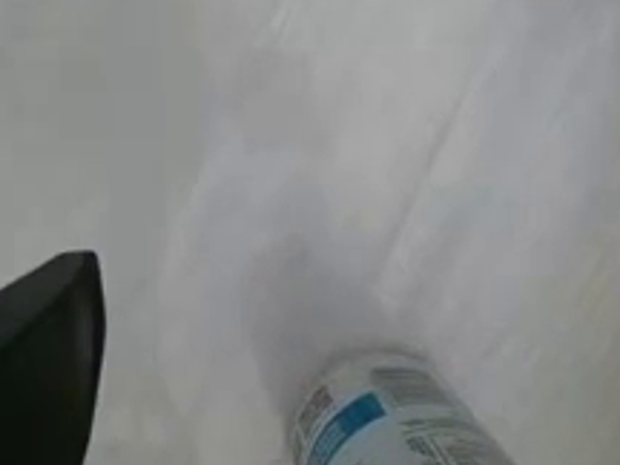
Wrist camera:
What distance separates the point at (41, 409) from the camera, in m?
0.087 meters.
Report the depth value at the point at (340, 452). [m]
0.265 meters.
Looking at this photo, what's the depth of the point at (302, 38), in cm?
28.6 centimeters.
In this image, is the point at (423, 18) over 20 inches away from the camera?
Nope.
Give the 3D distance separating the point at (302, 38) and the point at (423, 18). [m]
0.039 meters.
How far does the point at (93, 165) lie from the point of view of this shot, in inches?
11.2 inches.
